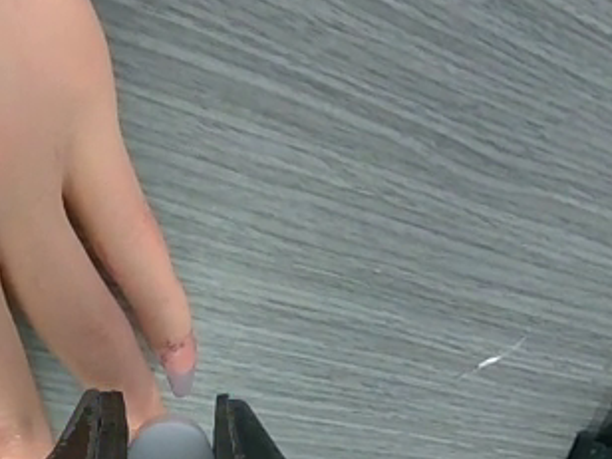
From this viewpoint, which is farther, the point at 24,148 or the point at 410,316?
the point at 410,316

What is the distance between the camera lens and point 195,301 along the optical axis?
18.0cm

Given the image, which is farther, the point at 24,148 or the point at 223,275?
the point at 223,275

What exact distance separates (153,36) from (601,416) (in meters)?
0.18

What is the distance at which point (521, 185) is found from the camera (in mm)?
217

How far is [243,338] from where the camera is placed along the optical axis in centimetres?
18.9

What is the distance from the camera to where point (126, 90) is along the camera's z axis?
0.529 feet

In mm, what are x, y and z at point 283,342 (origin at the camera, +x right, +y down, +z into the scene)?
(-6, 28, 194)

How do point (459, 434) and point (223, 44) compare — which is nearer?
point (223, 44)

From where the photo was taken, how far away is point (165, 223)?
0.17m

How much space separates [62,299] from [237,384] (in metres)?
0.07

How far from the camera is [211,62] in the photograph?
169 millimetres

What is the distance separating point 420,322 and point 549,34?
78 millimetres

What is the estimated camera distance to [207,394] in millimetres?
188

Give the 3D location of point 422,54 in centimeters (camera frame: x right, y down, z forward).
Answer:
(2.6, -4.0, 19.3)

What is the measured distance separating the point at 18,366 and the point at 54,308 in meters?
0.01

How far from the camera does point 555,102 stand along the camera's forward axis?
0.21m

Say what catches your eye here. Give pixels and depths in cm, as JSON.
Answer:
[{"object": "nails", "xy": [179, 368], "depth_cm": 16.4}, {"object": "grey wood-grain desk", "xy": [505, 134], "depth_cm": 21.1}]
